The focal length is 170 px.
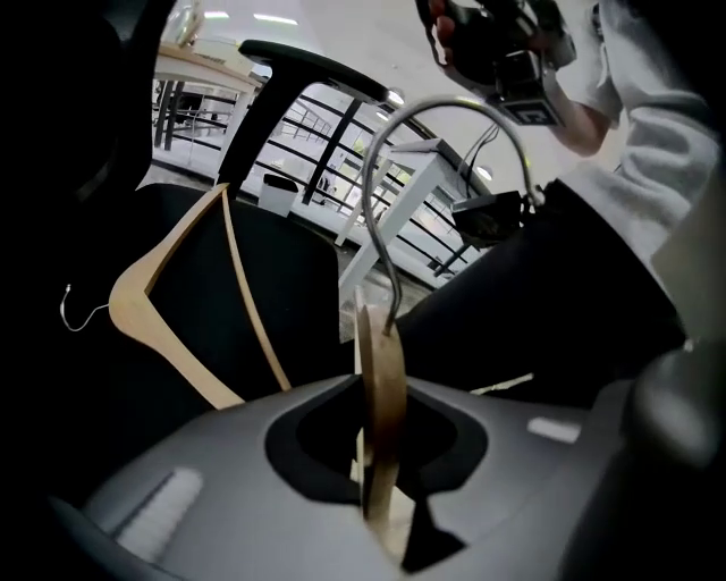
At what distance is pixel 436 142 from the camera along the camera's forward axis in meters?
0.289

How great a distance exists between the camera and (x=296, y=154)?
932 millimetres

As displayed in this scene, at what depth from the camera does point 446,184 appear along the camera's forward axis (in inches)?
14.41

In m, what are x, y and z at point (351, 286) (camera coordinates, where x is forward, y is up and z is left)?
(0.576, 0.008, 0.060)

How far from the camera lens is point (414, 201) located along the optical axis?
1.252 ft

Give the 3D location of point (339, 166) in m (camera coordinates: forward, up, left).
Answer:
(1.048, 0.869, 0.206)

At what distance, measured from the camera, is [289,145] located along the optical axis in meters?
0.900

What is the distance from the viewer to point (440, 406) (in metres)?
0.074

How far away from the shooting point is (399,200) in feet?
1.280

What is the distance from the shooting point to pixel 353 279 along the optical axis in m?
0.559

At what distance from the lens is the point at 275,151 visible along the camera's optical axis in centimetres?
91.6
